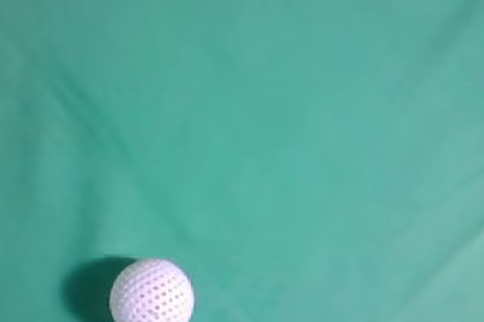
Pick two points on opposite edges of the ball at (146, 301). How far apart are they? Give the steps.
Physical size ~ 4.2 cm
Edges: (109, 301), (193, 301)
Size in pixels = 193 - 109 = 84 px
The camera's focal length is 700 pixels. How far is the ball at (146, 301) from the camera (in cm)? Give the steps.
Distance = focal length * physical size / size in pixels = 700 * 4.2 / 84 = 35.0 cm
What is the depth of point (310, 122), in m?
0.404
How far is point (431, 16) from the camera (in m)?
0.421
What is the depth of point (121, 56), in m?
0.402
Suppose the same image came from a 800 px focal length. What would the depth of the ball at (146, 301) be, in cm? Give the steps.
Distance = focal length * physical size / size in pixels = 800 * 4.2 / 84 = 40.0 cm
